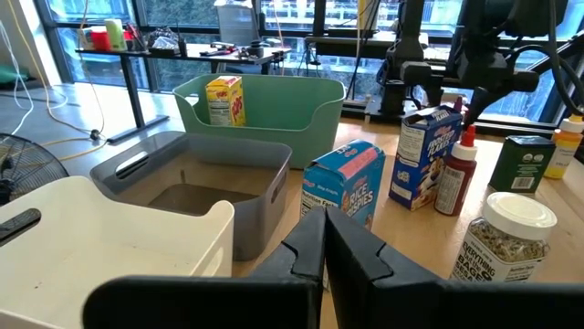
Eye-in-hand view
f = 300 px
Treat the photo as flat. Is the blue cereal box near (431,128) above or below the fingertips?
Above
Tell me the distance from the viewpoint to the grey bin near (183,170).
44.0 cm
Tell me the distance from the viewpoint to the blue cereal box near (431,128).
34.6 cm
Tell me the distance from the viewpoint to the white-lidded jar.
21.8 cm
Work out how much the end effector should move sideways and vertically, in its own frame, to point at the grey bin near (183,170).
Left 17.7 cm, down 9.9 cm
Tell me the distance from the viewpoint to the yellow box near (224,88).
48.2 cm
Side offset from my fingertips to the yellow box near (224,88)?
Left 12.7 cm
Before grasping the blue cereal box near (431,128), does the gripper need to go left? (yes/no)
No
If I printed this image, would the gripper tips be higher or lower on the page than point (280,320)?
Higher
